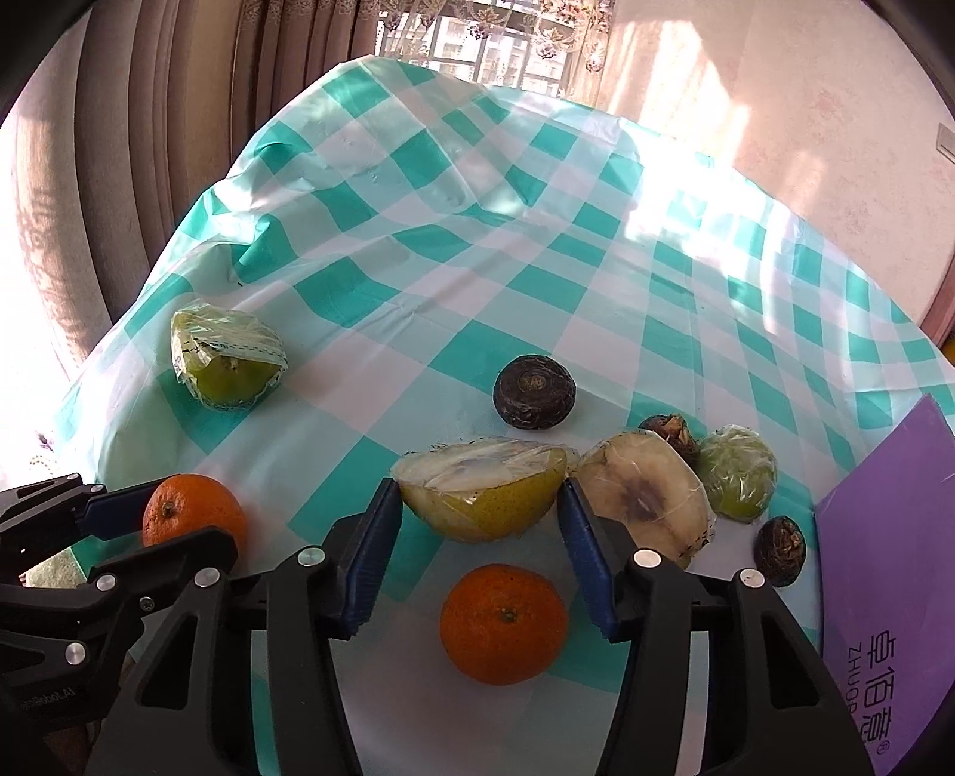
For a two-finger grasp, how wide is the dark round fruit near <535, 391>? Best guess: 0.040 meters.
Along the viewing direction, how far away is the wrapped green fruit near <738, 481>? Maybe 0.148 meters.
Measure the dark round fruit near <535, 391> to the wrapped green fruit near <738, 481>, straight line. Somewhere around 0.115 meters.
